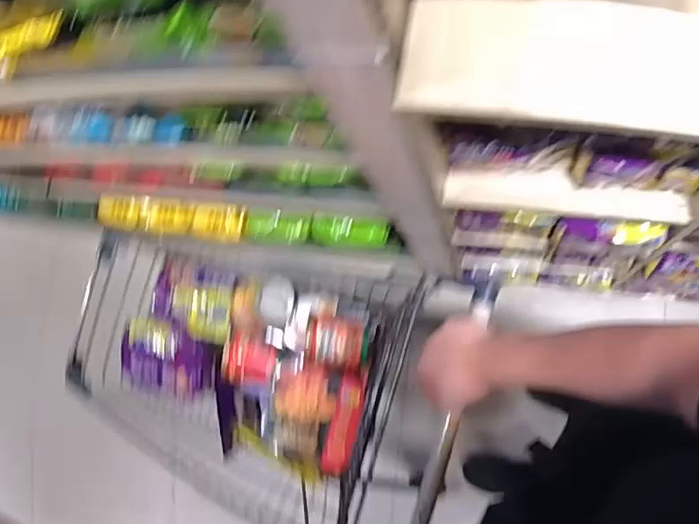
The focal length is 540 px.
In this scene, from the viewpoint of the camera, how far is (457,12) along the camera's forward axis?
1.740 feet

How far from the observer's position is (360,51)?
456 mm

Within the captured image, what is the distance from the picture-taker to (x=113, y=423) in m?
0.991

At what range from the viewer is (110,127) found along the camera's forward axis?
96.3cm

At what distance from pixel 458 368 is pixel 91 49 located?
0.655m

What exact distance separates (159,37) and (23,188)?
49.41 inches

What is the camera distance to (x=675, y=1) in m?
0.484

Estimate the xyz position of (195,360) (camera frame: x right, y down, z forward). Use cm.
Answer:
(-33.0, 20.8, 109.8)

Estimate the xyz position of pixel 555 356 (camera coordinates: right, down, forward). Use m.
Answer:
(0.208, 0.099, 0.517)

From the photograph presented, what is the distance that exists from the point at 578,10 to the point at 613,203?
370mm

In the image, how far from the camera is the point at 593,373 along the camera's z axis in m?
0.472

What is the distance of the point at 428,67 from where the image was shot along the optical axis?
0.532m

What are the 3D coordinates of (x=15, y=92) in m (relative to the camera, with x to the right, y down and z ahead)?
(-0.637, -0.292, 0.825)

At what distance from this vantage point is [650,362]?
15.39 inches

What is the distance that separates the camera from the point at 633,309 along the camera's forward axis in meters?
1.416
